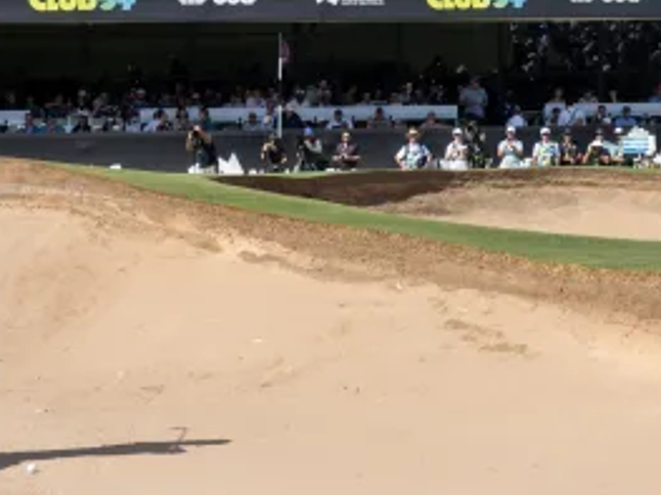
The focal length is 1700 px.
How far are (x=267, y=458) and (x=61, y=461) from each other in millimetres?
1216

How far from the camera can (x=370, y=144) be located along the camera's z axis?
128 feet

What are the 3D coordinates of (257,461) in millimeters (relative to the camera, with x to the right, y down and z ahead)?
(-408, 1216, 9863)

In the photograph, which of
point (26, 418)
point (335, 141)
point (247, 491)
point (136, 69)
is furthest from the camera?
point (136, 69)

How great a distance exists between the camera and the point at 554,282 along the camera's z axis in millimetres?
12049

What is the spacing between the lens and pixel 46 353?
535 inches

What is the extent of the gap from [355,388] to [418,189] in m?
11.8

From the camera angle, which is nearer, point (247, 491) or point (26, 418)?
point (247, 491)

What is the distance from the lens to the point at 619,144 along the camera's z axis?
39221 millimetres

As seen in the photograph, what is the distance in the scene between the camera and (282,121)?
41.9 meters

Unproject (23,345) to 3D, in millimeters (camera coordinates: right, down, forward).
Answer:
(-2416, 768, 13819)

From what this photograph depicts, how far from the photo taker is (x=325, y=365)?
11.9 m

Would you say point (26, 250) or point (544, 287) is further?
point (26, 250)

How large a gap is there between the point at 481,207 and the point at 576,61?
24.8m

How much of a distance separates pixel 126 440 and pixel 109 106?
110ft

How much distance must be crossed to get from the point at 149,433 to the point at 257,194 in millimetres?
4692

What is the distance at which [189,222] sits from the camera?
1448 centimetres

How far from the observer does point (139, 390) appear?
12.3 metres

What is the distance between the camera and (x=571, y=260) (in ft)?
40.3

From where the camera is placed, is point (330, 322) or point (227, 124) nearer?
point (330, 322)

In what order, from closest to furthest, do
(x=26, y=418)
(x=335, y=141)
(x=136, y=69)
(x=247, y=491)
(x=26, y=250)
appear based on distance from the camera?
(x=247, y=491)
(x=26, y=418)
(x=26, y=250)
(x=335, y=141)
(x=136, y=69)

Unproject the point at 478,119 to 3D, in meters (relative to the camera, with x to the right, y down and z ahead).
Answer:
(3.75, -3.24, 42.69)

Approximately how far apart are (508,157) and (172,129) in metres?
8.18
